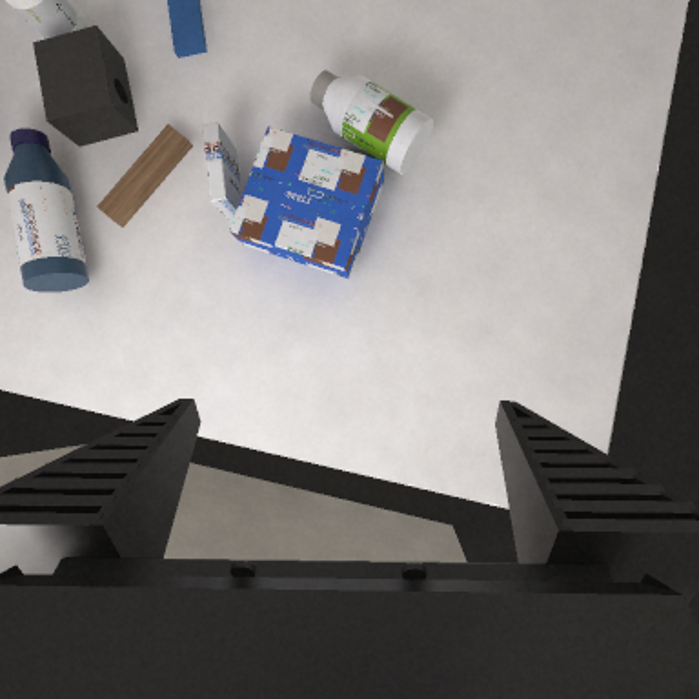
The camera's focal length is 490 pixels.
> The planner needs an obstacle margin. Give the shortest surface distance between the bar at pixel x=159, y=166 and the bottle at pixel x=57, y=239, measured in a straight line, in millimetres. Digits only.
19
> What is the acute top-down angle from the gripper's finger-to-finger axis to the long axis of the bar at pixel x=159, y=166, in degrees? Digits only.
51
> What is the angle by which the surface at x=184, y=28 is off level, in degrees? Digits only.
0
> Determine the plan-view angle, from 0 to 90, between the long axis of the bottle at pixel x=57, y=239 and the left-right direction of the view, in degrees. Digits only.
76
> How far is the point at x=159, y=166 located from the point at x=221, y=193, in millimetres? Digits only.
95
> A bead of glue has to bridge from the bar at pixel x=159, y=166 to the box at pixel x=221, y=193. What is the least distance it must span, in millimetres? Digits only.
30
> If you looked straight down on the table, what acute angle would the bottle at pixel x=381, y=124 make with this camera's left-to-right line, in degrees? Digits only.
35
